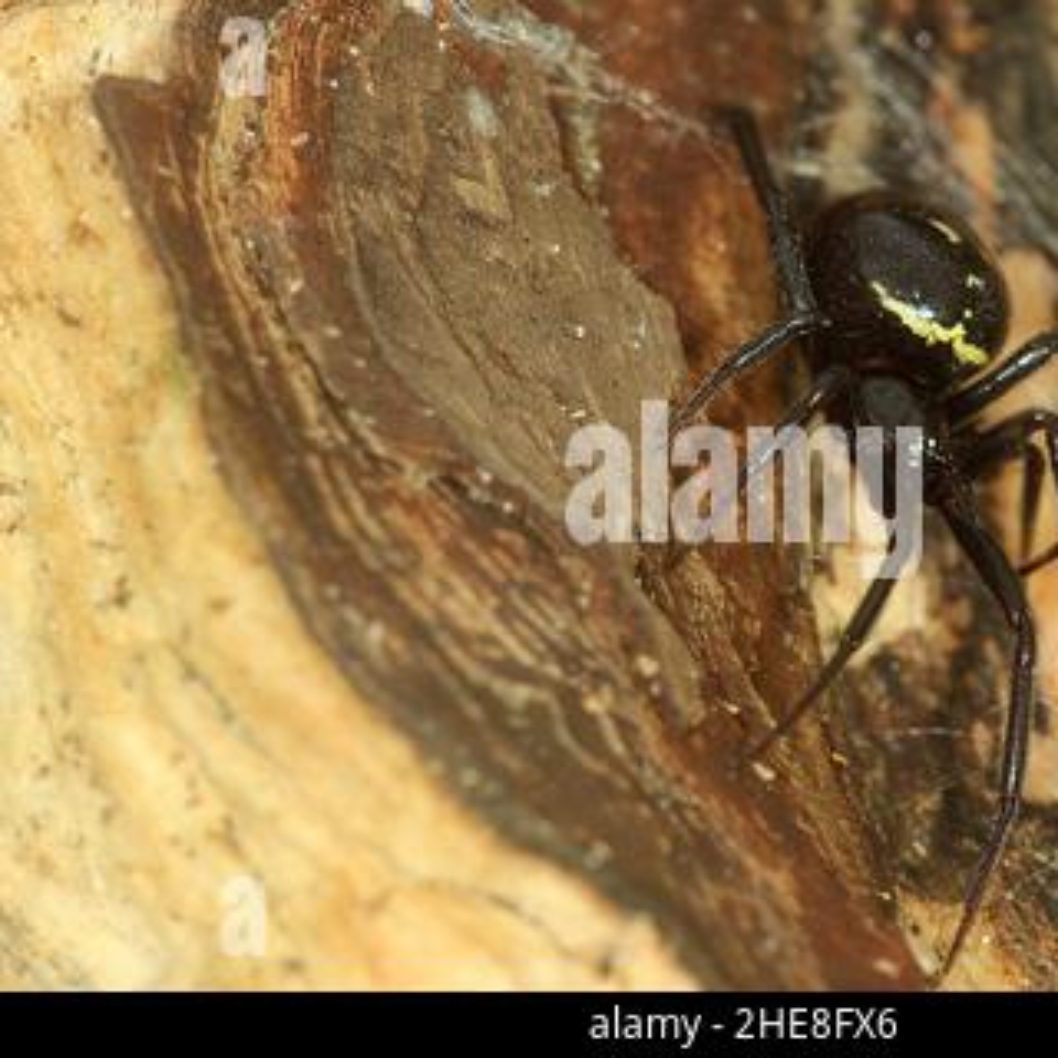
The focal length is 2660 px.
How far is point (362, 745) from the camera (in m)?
0.06
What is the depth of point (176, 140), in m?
0.06
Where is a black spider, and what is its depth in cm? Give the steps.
Location: (934, 381)
Endpoints: (748, 117), (960, 950)
Apparent span = √((960 - 748)² + (950 - 117)²) = 860 px
Real span ≈ 2.7 cm
Distance from the camera = focal length × real span / apparent span = 2660 × 2.7 / 860 = 8.4 cm
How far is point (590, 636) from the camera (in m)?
0.06
